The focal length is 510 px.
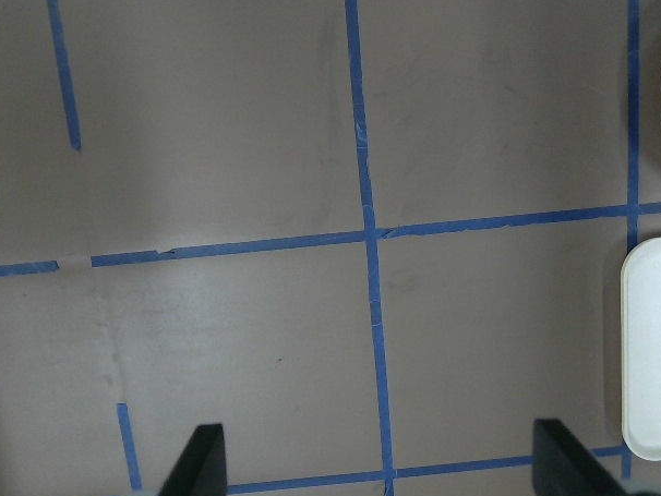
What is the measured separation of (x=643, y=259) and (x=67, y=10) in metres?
0.545

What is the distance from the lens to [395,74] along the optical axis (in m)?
0.431

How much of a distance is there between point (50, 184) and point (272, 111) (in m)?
0.204

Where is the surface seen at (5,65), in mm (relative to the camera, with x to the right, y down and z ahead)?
(-272, -153, 427)

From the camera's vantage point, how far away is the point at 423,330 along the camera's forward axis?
0.473m

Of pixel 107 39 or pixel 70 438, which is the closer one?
pixel 107 39

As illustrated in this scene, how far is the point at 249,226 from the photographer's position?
1.489 feet

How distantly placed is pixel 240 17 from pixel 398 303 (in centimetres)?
28.2

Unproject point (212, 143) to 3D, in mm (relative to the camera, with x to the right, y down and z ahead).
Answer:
(-102, -90, 440)

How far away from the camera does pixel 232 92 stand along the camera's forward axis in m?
0.433

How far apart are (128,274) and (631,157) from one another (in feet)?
1.513

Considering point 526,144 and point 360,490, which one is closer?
point 526,144

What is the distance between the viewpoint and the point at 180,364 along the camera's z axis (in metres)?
0.477

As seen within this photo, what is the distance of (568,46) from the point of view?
1.403ft

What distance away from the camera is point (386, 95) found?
434mm

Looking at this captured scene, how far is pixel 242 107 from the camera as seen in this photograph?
1.428ft

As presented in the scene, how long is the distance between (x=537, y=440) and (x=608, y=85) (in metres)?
0.396

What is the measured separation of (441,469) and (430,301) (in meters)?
0.174

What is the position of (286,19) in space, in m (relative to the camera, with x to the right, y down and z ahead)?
(-0.037, -0.190, 0.422)

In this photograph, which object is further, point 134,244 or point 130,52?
point 134,244

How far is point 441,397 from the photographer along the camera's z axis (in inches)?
19.11
